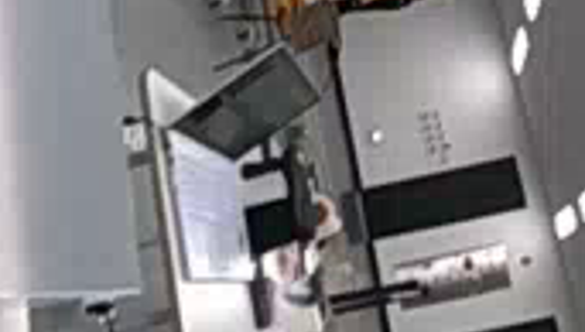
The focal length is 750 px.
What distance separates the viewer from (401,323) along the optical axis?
6517 mm

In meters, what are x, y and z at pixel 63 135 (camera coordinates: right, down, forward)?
(-0.151, -0.022, 0.515)

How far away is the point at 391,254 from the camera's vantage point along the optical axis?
6.367m

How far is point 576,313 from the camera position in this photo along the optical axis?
635.7cm

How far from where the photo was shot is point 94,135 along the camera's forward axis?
1.669 feet

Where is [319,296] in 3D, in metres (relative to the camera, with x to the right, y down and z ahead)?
(0.080, 0.343, 2.007)

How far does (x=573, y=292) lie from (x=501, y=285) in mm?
635

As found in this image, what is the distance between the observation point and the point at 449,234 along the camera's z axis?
633.2 cm

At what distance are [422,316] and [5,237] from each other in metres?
6.275

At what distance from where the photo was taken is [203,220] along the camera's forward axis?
1277 mm

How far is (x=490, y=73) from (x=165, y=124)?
5531 millimetres

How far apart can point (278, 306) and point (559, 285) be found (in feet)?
17.457

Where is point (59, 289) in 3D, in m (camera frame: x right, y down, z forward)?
(-0.146, 0.078, 0.498)

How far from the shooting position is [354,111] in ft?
21.063

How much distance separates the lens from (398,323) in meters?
6.520

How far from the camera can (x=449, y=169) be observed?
6.334 metres
